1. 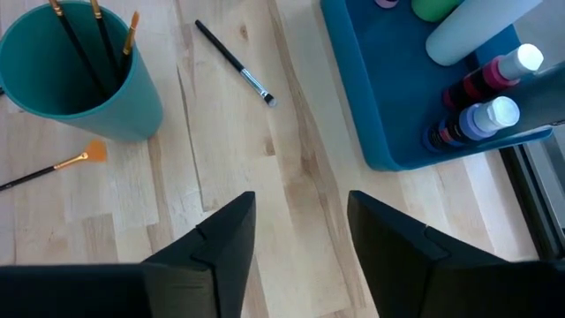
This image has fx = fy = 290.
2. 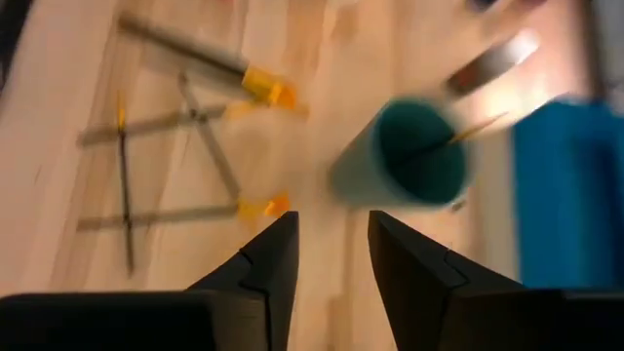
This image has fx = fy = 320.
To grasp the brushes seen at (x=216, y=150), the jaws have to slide left.
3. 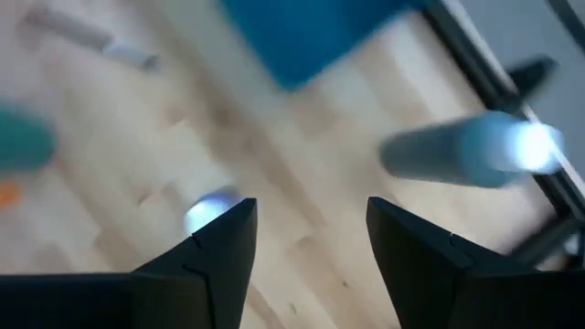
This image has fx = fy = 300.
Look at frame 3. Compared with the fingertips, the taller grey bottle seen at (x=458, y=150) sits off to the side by 9.6cm right.
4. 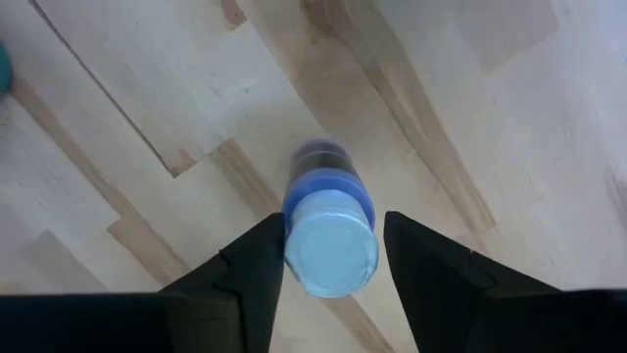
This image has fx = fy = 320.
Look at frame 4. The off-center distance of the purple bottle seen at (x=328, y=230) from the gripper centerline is 0.6cm left.
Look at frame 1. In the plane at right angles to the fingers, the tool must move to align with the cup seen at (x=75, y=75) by 19.1cm left and 3.5cm up.
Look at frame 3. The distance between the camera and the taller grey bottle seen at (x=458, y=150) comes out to 18.9cm.
